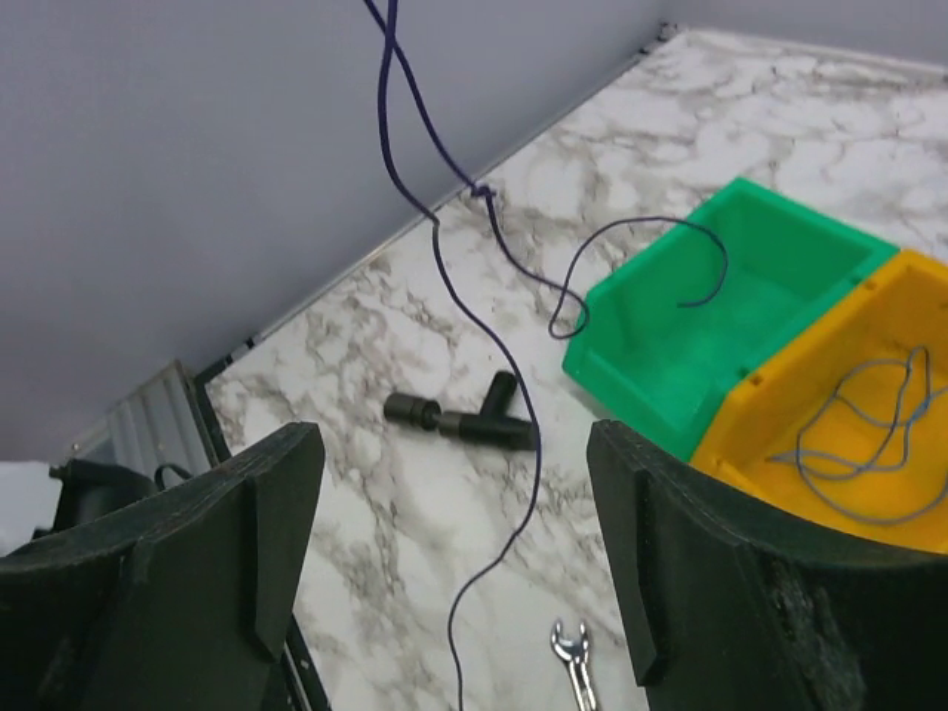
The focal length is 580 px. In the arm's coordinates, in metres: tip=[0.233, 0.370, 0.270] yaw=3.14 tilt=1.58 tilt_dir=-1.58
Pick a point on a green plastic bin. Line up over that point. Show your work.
Green plastic bin: at (659, 362)
Where the gripper would land: (613, 663)
Gap right in the image ≈ 0.068 m
Gap up in the image ≈ 0.199 m
Image right, in the arm's axes = (cos(yaw), sin(yaw)) = (cos(3.14), sin(3.14)) = (-1.000, 0.002)
Image up, in the arm's axes = (-sin(yaw), cos(yaw)) = (-0.002, -1.000)
Move = gap right * image right + gap up * image up = 0.068 * (-1.000, 0.002) + 0.199 * (-0.002, -1.000) = (-0.068, -0.199) m
Target = tip + move = (0.233, 0.370) + (-0.068, -0.199) = (0.165, 0.171) m
Length of the move = sqrt((-0.068)^2 + (-0.199)^2) = 0.210 m
Lined up already (within 0.02 m)? 0.210 >= 0.02, so no
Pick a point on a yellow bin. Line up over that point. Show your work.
Yellow bin: at (893, 314)
Where the gripper would land: (613, 663)
Gap right in the image ≈ 0.204 m
Gap up in the image ≈ 0.161 m
Image right, in the arm's axes = (cos(yaw), sin(yaw)) = (cos(3.14), sin(3.14)) = (-1.000, 0.002)
Image up, in the arm's axes = (-sin(yaw), cos(yaw)) = (-0.002, -1.000)
Move = gap right * image right + gap up * image up = 0.204 * (-1.000, 0.002) + 0.161 * (-0.002, -1.000) = (-0.204, -0.161) m
Target = tip + move = (0.233, 0.370) + (-0.204, -0.161) = (0.029, 0.209) m
Length of the move = sqrt((-0.204)^2 + (-0.161)^2) = 0.260 m
Lined up already (within 0.02 m)? 0.260 >= 0.02, so no
